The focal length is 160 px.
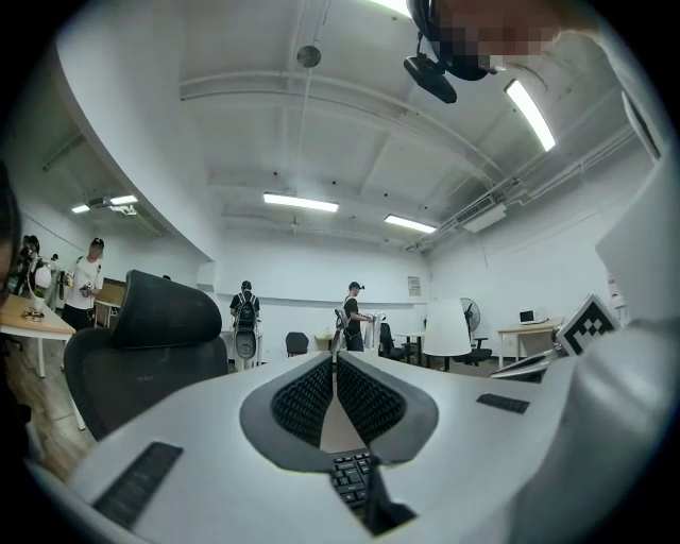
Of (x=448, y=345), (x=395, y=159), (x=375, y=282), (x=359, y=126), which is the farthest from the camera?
(x=375, y=282)

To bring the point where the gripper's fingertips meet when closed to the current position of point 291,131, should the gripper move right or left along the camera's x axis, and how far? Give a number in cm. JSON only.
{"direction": "left", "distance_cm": 69.3}

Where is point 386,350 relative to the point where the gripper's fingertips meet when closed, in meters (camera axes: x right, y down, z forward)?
(0.874, 1.389, 2.603)

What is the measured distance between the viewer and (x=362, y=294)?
4.091 metres

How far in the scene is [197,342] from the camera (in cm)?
38.1

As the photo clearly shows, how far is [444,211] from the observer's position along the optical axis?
3.502 m

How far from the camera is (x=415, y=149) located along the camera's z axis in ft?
6.925

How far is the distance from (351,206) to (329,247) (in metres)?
1.212

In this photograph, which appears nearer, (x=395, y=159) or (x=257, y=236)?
(x=395, y=159)

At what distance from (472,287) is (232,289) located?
19.043 feet

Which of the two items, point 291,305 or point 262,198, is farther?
point 291,305

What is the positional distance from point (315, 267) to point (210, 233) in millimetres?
2473

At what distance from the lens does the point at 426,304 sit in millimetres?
4612

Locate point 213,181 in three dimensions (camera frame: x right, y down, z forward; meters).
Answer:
(-2.350, -1.709, 2.318)

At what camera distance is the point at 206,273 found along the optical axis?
2959 millimetres

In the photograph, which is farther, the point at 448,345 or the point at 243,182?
the point at 243,182

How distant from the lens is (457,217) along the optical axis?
294.6 cm

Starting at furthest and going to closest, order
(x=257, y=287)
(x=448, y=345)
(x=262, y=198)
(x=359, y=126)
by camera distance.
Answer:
(x=257, y=287) → (x=262, y=198) → (x=359, y=126) → (x=448, y=345)

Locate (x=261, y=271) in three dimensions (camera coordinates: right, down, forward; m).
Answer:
(-1.793, -0.009, 3.561)

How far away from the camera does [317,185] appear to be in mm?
2839

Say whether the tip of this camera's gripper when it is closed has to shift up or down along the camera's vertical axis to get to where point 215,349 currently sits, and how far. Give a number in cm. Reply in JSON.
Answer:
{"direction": "down", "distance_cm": 22.6}

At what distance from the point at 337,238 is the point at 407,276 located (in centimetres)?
238.8

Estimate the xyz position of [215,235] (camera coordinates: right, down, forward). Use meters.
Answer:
(-2.702, -0.804, 2.976)

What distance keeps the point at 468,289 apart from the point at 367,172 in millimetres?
3711

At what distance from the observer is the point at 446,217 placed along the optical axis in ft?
12.060

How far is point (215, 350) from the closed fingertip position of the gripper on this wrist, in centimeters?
61.5

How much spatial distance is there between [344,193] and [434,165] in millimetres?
1777
